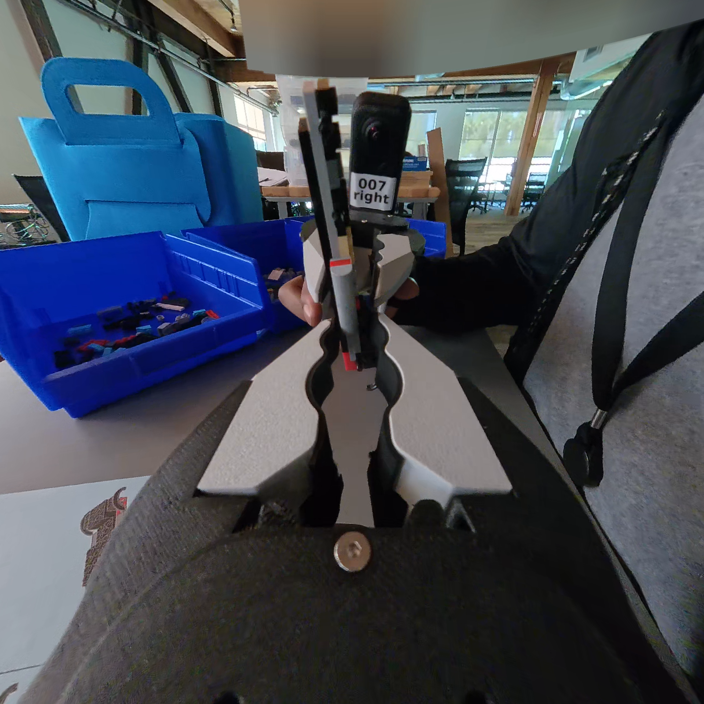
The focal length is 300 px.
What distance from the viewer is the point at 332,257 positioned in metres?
0.11

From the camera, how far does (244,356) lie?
1.170ft

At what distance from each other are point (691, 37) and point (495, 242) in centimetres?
502.1

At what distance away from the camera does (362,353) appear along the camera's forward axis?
0.14 meters

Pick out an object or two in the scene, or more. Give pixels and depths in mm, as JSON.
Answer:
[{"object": "blue felt bag", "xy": [125, 152], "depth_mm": 483}, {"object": "lego build", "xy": [344, 293], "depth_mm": 111}]

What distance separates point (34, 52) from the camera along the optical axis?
3304mm

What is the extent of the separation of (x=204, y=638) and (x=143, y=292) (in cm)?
57.3

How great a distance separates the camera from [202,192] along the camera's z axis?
1.719ft

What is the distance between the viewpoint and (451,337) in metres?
0.40

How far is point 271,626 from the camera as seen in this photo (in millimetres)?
42

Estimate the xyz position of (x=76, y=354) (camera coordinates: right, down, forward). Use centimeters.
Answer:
(-32.7, 0.3, 35.1)

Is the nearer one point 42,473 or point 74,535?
point 74,535

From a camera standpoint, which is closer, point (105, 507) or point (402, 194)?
point (105, 507)

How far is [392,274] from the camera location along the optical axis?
17.1 cm

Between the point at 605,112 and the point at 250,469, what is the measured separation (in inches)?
15.07

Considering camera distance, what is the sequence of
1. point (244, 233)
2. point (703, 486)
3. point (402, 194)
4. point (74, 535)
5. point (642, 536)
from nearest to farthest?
point (703, 486) < point (642, 536) < point (74, 535) < point (244, 233) < point (402, 194)

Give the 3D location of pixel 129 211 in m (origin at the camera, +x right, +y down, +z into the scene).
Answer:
(-0.399, -0.252, 0.529)

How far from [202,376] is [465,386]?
0.993 feet
